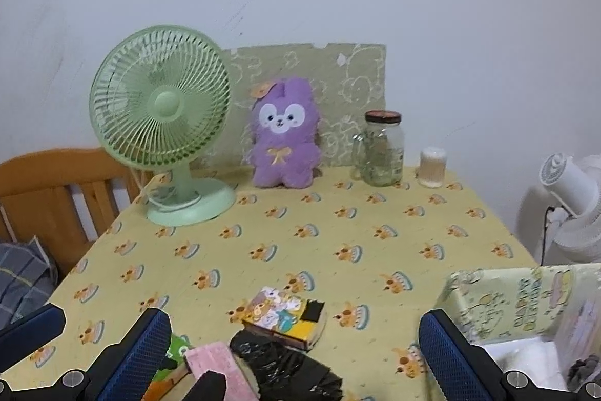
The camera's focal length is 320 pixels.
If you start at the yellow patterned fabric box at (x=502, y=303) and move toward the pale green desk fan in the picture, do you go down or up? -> up
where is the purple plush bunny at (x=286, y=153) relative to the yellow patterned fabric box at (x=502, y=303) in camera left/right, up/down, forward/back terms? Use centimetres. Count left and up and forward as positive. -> 19.3, 20.1, 36.5
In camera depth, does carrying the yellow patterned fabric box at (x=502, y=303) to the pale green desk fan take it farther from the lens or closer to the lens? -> farther
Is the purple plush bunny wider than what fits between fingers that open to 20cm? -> nope
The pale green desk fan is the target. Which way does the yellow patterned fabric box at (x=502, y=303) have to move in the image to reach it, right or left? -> left
